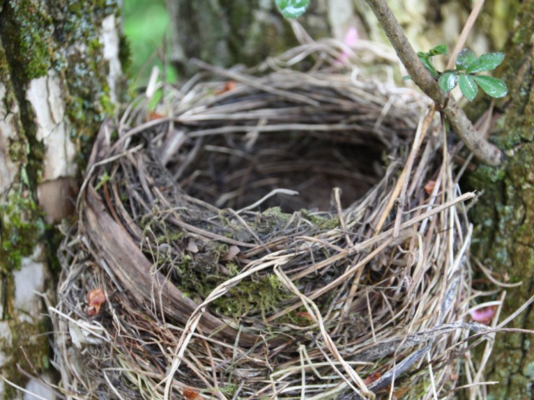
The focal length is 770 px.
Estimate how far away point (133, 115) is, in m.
0.319
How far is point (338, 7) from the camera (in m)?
0.383
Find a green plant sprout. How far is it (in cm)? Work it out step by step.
Position in the image: (466, 72)
Edge pixels: (417, 55), (505, 84)
Size in pixels = sqrt((505 - 417)^2 + (84 - 55)^2) = 93 px
Actual size: about 3.1 cm
Distance from the camera = focal length * actual size / size in pixels = 770 * 3.1 / 93 = 25.7 cm
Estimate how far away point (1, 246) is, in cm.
27.4
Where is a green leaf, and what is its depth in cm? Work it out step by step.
Position in the image: (485, 62)
Edge pixels: (465, 71), (503, 55)
Size in pixels = sqrt((503 - 465)^2 + (71 - 55)^2) = 41 px
Actual size: about 1.4 cm
Distance from the camera = focal length * actual size / size in pixels = 770 * 1.4 / 41 = 26.3 cm
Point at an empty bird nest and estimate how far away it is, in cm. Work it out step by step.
Position in the image: (270, 244)
Edge pixels: (61, 275), (464, 216)
Size in pixels = sqrt((464 - 61)^2 + (275 - 216)^2) = 407 px
Actual size: about 14.6 cm
Distance from the camera = focal length * actual size / size in pixels = 770 * 14.6 / 407 = 27.6 cm
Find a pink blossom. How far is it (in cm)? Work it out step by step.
Position in the image: (349, 43)
Edge pixels: (340, 63), (354, 28)
Size in pixels = sqrt((354 - 340)^2 + (63 - 28)^2) = 38 px
Actual size: about 1.9 cm
Distance from the camera = focal length * actual size / size in pixels = 770 * 1.9 / 38 = 38.5 cm
